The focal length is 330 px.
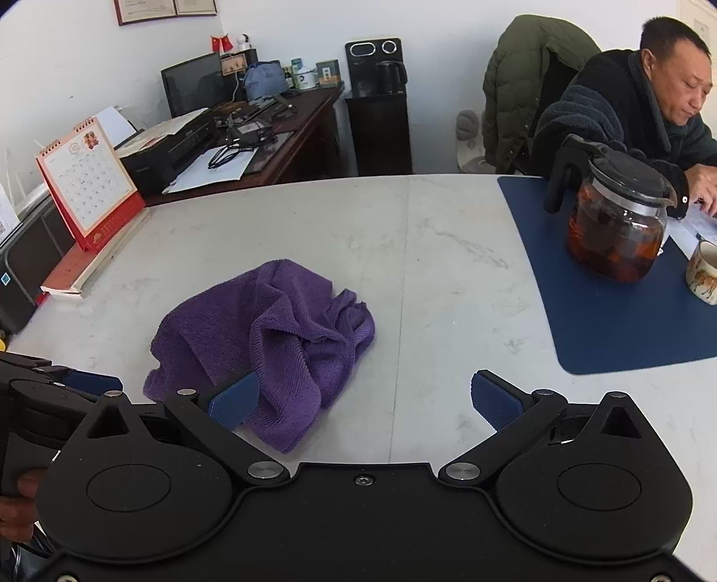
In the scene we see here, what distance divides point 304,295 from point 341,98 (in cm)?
169.3

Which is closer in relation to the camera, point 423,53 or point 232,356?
point 232,356

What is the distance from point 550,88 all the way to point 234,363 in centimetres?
129.4

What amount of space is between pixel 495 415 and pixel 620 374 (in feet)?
0.810

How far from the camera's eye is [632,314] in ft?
0.937

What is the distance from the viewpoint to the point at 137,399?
29.9 cm

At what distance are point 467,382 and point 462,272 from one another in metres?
0.141

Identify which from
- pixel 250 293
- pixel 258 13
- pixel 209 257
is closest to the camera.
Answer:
pixel 250 293

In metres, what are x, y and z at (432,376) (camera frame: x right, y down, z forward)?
(0.061, 0.076, 0.285)

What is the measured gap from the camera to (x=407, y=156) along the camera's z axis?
171.8 centimetres

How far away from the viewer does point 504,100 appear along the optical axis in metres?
0.941

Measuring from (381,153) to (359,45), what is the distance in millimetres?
638

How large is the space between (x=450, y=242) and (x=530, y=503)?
39.1 cm

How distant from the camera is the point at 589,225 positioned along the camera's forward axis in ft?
1.026

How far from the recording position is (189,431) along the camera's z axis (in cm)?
6.6

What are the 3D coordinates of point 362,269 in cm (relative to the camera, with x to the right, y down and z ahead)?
(-0.1, -2.5, 39.8)

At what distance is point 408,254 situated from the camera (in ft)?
1.336

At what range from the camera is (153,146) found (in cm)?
70.0

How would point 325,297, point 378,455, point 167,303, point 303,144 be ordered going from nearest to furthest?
point 378,455 → point 325,297 → point 167,303 → point 303,144

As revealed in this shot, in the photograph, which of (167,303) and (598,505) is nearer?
(598,505)

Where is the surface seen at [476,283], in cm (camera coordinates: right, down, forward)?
(12.5, -0.7, 35.5)

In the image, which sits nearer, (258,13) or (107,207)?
(107,207)

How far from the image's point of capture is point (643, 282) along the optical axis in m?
0.313
